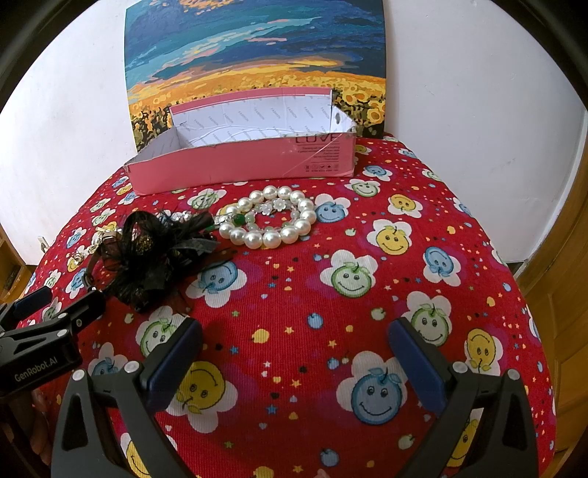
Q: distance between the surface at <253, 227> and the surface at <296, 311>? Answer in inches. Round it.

Roughly 3 inches.

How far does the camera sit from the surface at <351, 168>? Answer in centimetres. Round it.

It's roughly 23 centimetres from the lens.

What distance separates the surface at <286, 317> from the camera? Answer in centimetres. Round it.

12 centimetres.

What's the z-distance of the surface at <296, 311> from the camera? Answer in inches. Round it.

Around 5 inches.

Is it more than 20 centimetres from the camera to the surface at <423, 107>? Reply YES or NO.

YES

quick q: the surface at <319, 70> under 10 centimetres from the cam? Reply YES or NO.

NO

